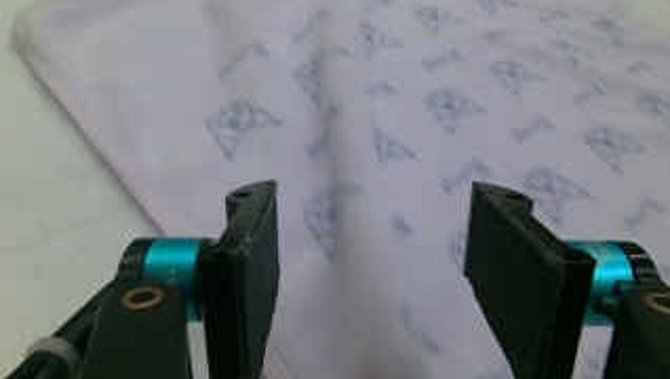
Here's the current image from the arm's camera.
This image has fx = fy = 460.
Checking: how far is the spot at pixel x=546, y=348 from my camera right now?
7.2 cm
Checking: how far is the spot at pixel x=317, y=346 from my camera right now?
14.0 cm
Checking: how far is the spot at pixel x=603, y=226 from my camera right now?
19.3 cm
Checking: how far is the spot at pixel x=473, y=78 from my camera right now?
24.5 cm
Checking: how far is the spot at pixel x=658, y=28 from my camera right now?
32.8 cm
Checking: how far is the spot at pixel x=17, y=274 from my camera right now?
13.8 cm
